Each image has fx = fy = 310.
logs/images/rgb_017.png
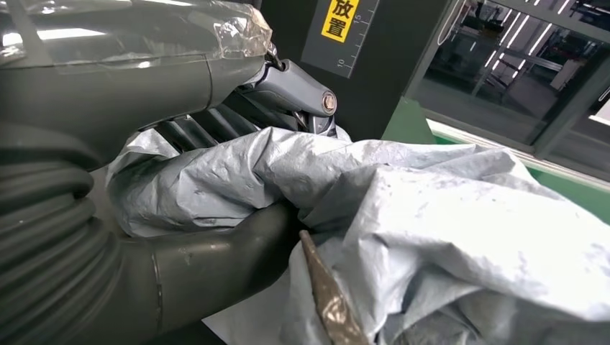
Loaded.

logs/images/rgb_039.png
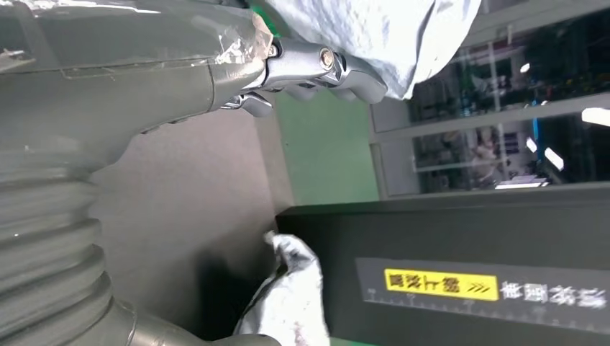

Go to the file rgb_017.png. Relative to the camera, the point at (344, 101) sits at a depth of twenty-eight centimetres.
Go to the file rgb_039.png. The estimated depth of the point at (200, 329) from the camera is twenty-four centimetres.
